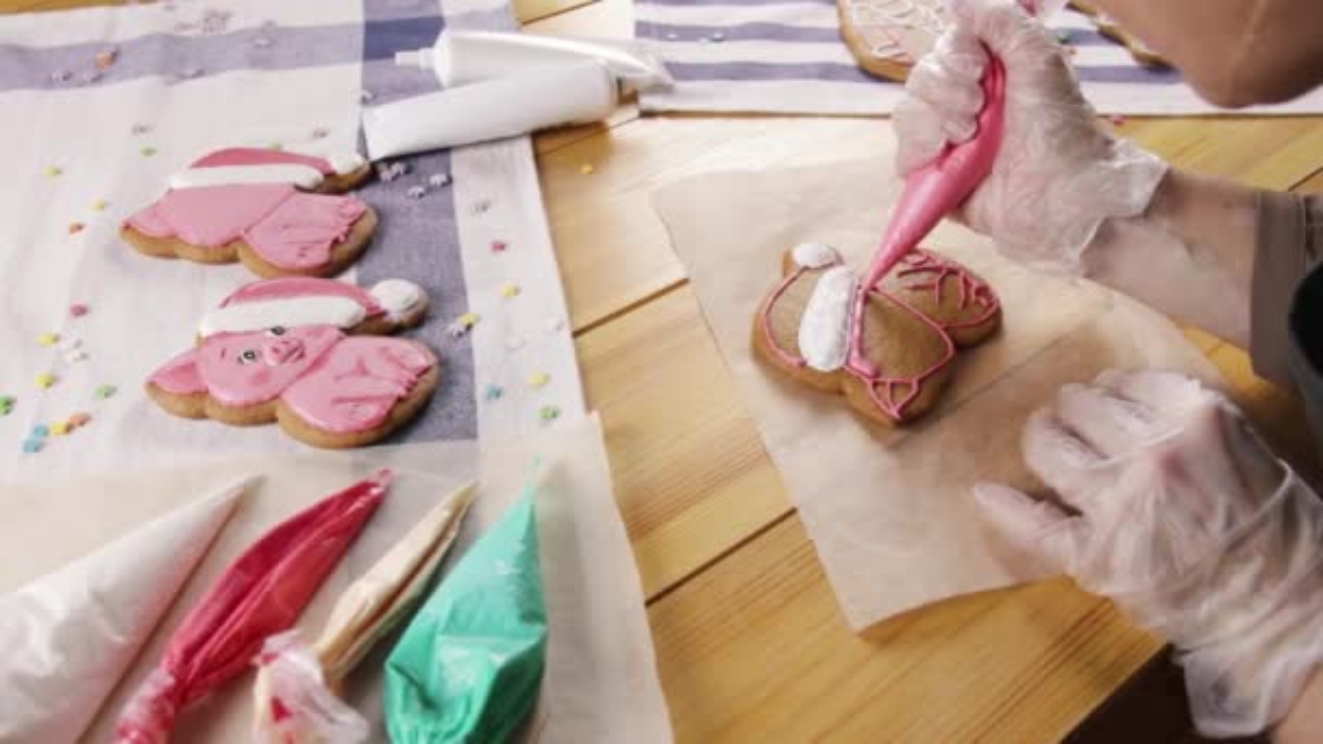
How far is the red icing piping bag seen at (943, 179) from where the picture was taken in inches? Answer in JSON.
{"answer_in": 27}
Is distance camera to the white squeeze tube seen at (532, 55) smaller than 46 in? Answer in JSON.
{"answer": true}
What's the range from the camera to the cookie with santa hat seen at (305, 362) in inches? Answer in JSON.
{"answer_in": 26}
From where this photo was taken, how far away is the spot at pixel (151, 85) in inches? Answer in JSON.
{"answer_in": 33}
Distance, the spot at pixel (871, 431) to the red icing piping bag seen at (943, 179) in inches? Answer in JSON.
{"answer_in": 5}
Find out if the spot at pixel (738, 233) is farther than 20 in from the camera
Answer in JSON.
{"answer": true}
Find the distance between the spot at pixel (871, 431) and the camera. Report lengths in inches. Answer in JSON.
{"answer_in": 26}
Estimate how far from the lens the spot at pixel (636, 603) is. Report lengths in inches. Answer in JSON.
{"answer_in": 24}
